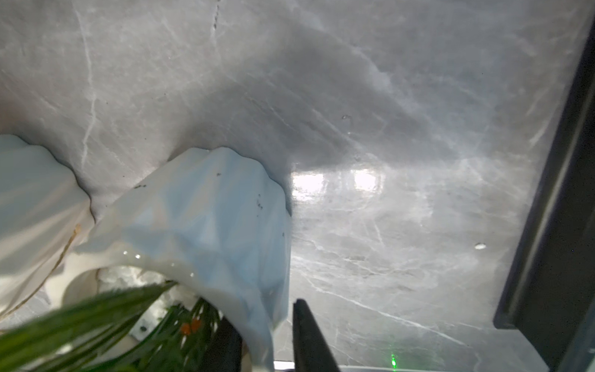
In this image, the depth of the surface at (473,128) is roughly 13.4 cm.
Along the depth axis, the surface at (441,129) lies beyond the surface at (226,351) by 6.5 cm.
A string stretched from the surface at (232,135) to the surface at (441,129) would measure 10.8 cm.
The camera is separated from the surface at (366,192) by 15.0 cm.
